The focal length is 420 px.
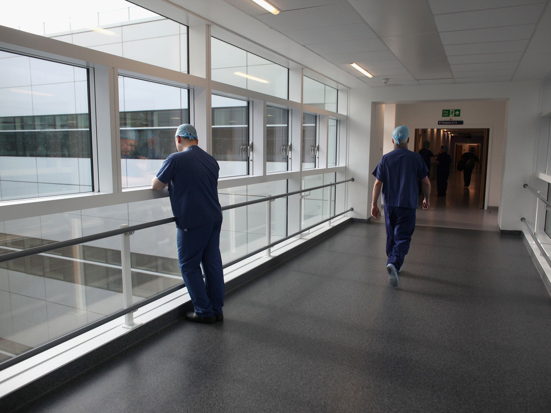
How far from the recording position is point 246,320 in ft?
11.5

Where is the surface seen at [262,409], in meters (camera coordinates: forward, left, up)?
(2.32, 0.07, -1.11)

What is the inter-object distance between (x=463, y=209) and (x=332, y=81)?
196 inches

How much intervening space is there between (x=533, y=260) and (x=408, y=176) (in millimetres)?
2410

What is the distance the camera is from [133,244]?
3.29 m

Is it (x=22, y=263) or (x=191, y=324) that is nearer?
(x=22, y=263)

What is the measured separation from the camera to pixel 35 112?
2819 millimetres

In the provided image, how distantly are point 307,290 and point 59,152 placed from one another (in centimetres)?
256

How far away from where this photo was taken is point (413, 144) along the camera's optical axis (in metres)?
11.9

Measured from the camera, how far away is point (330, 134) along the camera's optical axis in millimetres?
8062

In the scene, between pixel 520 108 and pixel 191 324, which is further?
pixel 520 108

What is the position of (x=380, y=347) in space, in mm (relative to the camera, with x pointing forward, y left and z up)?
(3066, -761, -1020)

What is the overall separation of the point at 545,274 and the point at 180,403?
4134mm

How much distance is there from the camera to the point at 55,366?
2508 mm

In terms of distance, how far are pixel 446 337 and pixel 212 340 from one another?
1.78 meters

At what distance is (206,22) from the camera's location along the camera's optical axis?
3.96m

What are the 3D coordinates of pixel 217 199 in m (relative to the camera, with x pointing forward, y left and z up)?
(3.42, 0.47, 0.05)

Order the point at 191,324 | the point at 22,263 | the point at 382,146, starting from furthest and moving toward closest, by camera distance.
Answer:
the point at 382,146, the point at 191,324, the point at 22,263

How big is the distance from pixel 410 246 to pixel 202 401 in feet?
15.2

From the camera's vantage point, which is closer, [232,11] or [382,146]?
[232,11]

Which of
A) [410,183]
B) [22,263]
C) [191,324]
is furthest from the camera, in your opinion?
[410,183]

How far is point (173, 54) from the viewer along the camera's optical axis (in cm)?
399

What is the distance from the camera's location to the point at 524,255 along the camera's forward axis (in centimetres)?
584
